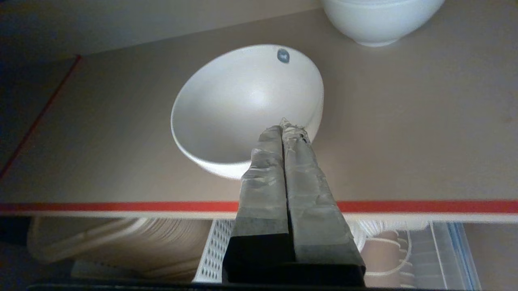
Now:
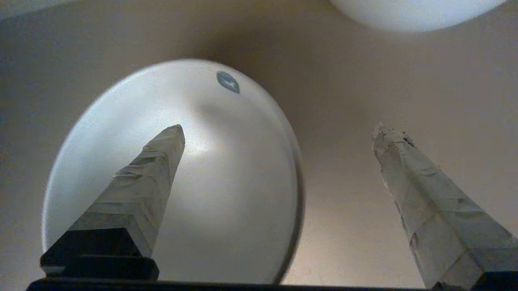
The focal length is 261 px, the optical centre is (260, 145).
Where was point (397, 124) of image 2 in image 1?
[373, 94]
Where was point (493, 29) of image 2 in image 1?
[426, 47]
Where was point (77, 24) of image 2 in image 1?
[167, 51]
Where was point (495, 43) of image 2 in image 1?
[428, 53]
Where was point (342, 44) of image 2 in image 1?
[340, 56]
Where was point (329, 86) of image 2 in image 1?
[331, 77]
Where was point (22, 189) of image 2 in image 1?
[117, 139]
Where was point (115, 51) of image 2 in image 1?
[193, 63]
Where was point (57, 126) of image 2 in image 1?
[148, 103]
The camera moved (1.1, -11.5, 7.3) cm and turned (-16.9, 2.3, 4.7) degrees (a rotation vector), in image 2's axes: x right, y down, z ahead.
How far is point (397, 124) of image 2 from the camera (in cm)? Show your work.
Match in image 1: (373, 94)
Lens distortion: small
Without the rotation = (373, 94) rotated by (16.9, -2.3, -4.7) degrees = (365, -2)
Parallax in y = -2 − 124 = -126 px
Pixels from centre = -2 − 145 = -147 px
Depth = (focal length × move down − pixels from centre × move ahead) / parallax = (261 × (-11.5) − (-147) × 7.3) / (-126) = (-3001.5 − (-1073.1)) / (-126) = -1928.4 / (-126) = 15.3 cm
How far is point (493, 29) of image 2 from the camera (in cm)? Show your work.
Match in image 1: (426, 47)
Lens distortion: small
Without the rotation = (426, 47) rotated by (16.9, -2.3, -4.7) degrees = (427, -67)
Parallax in y = -67 − 29 = -96 px
Pixels from centre = -67 − 145 = -212 px
Depth = (focal length × move down − pixels from centre × move ahead) / parallax = (261 × (-11.5) − (-212) × 7.3) / (-96) = (-3001.5 − (-1547.6)) / (-96) = -1453.9 / (-96) = 15.1 cm
